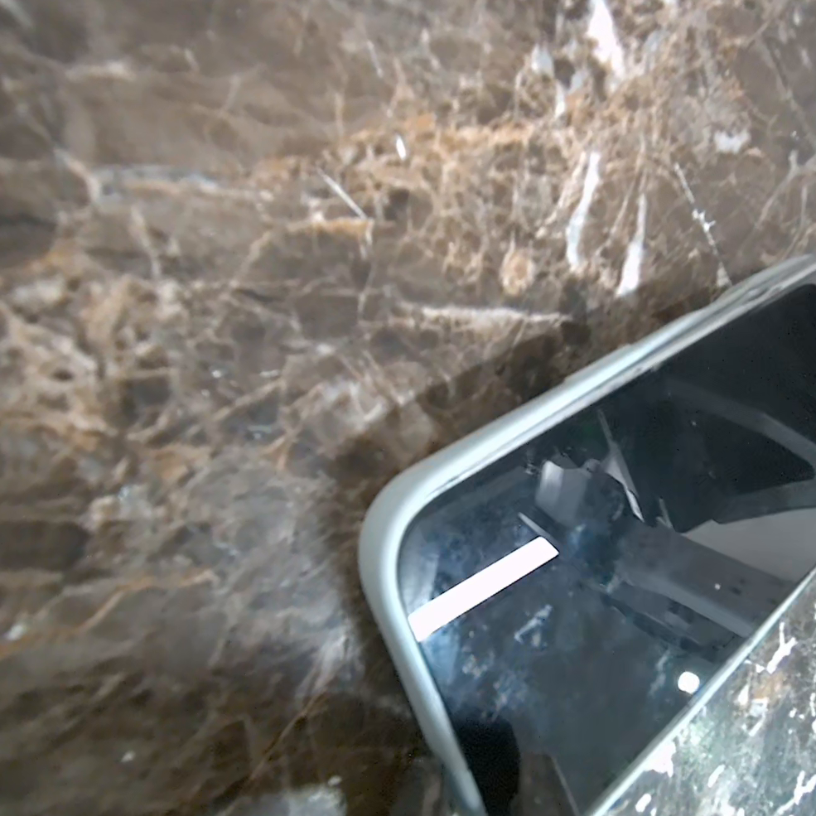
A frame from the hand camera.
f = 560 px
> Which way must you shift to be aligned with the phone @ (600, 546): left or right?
right
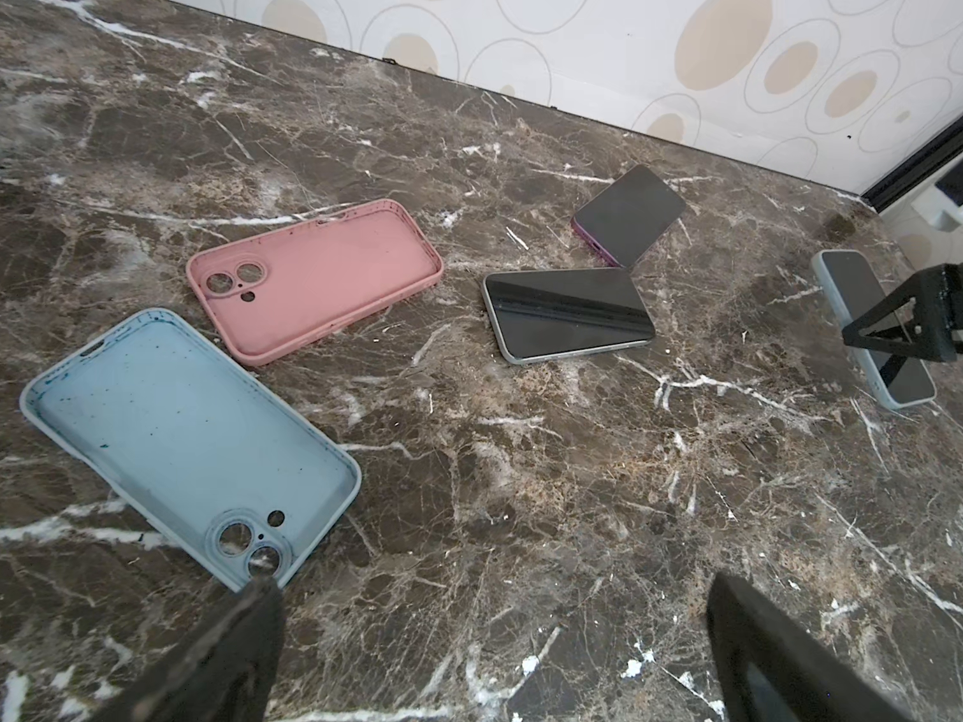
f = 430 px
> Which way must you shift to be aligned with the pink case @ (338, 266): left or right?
left
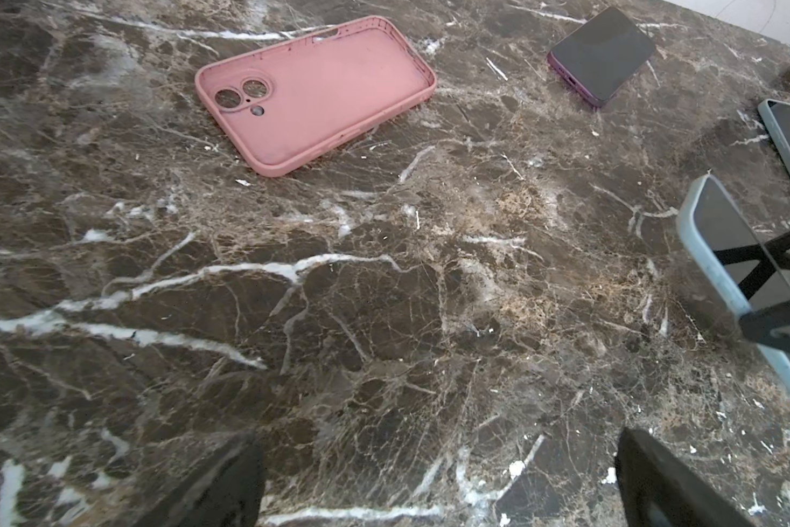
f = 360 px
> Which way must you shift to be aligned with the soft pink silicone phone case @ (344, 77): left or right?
left
